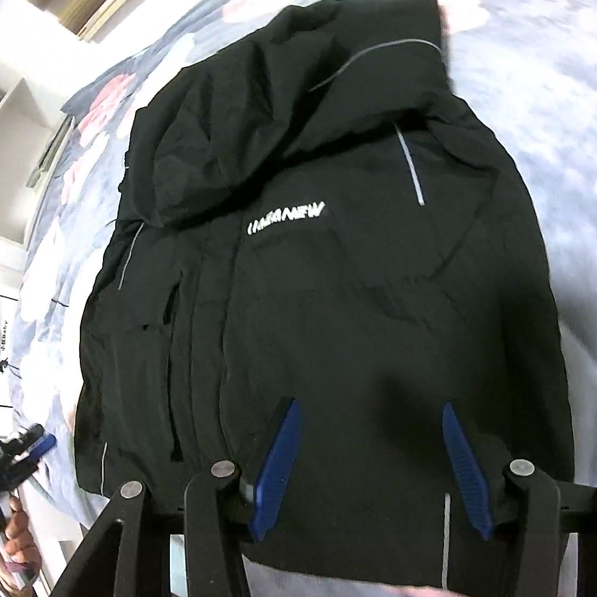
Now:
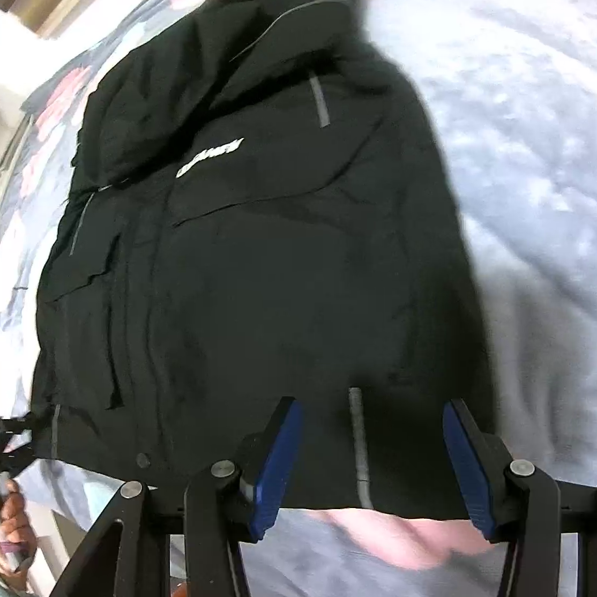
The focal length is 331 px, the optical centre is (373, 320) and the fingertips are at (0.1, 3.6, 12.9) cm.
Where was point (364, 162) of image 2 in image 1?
[464, 257]
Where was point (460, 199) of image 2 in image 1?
[557, 306]
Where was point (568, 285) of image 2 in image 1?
out of view
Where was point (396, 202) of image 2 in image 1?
[495, 306]
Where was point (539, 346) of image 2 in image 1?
out of view
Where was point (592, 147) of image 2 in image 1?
out of view
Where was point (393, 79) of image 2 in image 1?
[490, 154]
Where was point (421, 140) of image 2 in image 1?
[521, 234]
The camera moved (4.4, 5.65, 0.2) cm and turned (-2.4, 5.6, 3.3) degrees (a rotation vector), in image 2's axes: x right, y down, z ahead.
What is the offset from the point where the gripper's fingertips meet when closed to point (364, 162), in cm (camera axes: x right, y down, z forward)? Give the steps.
In image 1: (464, 257)
Lens distortion: too large to triangulate
Estimated depth ≈ 22.0 cm
Right of the camera ≈ -0.6 cm
Down from the camera ≈ -11.5 cm
From the fingertips = (right, down, depth) − fingertips = (-0.6, -11.5, 22.0) − (0.1, 3.6, 12.9) = (-0.7, -15.1, 9.1) cm
Between the fingers? no
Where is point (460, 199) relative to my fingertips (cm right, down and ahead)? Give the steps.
In image 1: (557, 306)
Lens distortion: too large to triangulate
Estimated depth ≈ 20.1 cm
Right of the camera ≈ 5.7 cm
Down from the camera ≈ -8.0 cm
From the fingertips = (right, down, depth) − fingertips = (5.7, -8.0, 20.1) − (0.1, 3.6, 12.9) = (5.6, -11.6, 7.2) cm
Between the fingers? no
